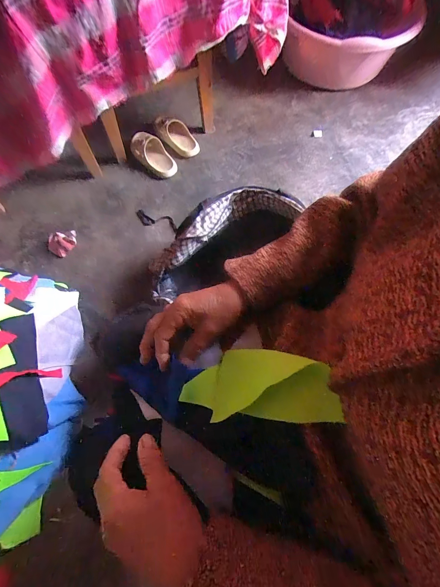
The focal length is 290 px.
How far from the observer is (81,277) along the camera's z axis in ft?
2.895

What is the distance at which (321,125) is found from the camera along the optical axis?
3.678ft

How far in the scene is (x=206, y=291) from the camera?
1.157 feet

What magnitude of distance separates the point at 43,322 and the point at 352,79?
135.7 cm

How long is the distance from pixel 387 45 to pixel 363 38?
107mm

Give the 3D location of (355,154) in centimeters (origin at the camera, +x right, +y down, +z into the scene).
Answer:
(49.0, -50.3, 107.1)

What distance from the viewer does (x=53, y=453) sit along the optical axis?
35.3 cm

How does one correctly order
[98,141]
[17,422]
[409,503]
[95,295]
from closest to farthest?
[409,503] < [17,422] < [95,295] < [98,141]

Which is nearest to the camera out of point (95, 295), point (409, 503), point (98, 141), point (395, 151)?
point (409, 503)

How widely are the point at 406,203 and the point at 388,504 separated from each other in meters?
0.216

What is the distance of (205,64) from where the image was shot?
32.22 inches

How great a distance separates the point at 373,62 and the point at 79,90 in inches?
41.69

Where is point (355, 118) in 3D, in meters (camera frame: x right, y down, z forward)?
(0.520, -0.672, 1.132)

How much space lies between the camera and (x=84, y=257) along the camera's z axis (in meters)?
0.897

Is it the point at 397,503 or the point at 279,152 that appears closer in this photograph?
the point at 397,503

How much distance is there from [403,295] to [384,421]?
81 millimetres

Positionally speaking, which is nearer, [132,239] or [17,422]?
[17,422]

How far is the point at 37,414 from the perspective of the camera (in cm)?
34.3

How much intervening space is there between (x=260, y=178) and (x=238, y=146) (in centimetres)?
13.7

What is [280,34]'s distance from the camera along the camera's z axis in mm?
823

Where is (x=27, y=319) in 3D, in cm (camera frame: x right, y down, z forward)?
(-23.3, 3.1, 35.6)

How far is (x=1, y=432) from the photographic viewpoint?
0.303 m
